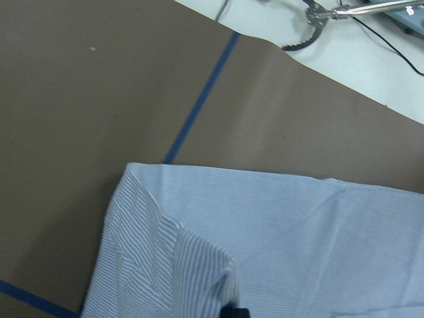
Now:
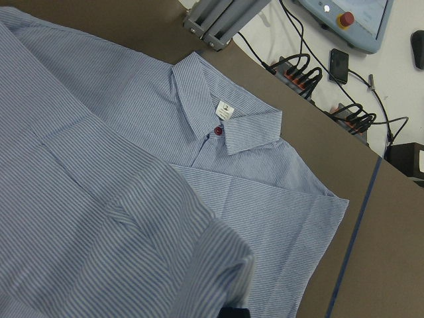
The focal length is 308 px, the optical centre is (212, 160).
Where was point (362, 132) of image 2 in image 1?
out of view
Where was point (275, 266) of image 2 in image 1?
out of view
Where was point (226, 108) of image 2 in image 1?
out of view
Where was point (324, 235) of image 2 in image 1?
out of view
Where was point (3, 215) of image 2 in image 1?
out of view
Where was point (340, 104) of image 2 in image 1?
out of view
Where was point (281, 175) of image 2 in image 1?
out of view
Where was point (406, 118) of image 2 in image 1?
out of view
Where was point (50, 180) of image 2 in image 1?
out of view
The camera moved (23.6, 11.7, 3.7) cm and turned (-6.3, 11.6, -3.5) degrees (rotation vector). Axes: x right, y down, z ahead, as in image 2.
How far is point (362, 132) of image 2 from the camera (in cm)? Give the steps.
In image 1: out of view, so can't triangulate
Depth ≈ 68.0 cm
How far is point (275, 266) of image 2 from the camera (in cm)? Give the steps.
In image 1: out of view, so can't triangulate
Depth ≈ 46.1 cm
